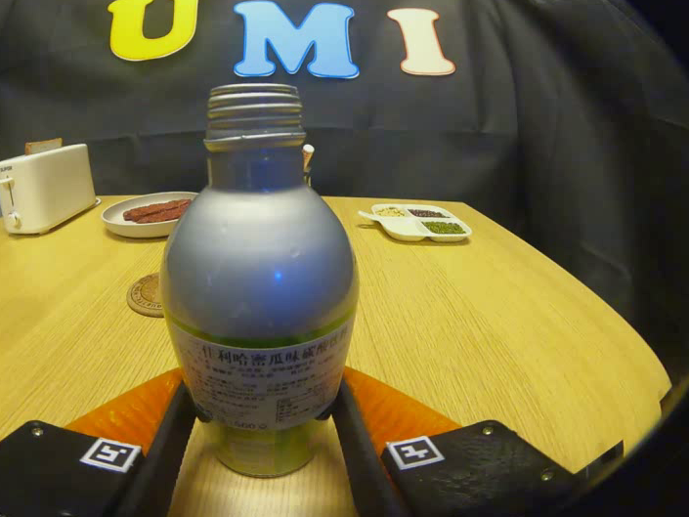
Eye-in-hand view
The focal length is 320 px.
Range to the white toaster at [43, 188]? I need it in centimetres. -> 37.3
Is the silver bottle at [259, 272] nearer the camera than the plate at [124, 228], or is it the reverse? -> silver bottle
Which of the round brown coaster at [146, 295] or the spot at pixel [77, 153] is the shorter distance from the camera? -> round brown coaster at [146, 295]
